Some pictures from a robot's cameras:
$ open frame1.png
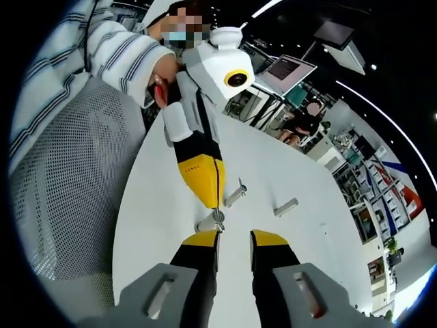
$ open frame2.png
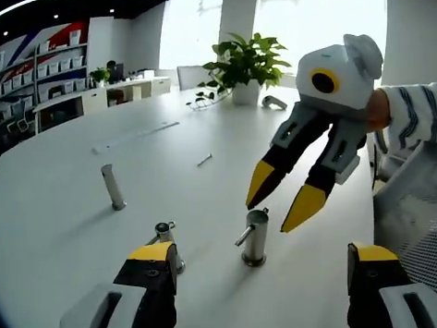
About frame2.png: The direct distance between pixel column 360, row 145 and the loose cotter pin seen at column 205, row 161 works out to 29.2 cm.
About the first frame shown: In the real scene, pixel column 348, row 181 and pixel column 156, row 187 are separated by 540.1 cm, point to point.
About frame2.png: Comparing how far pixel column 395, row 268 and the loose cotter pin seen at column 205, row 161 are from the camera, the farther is the loose cotter pin seen at column 205, row 161.
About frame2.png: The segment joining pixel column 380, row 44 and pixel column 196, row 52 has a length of 300.1 cm.
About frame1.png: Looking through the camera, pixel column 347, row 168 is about 380.0 cm away.
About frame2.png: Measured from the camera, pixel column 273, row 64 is 76.9 cm away.
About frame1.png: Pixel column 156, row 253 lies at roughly 16.0 cm from the camera.
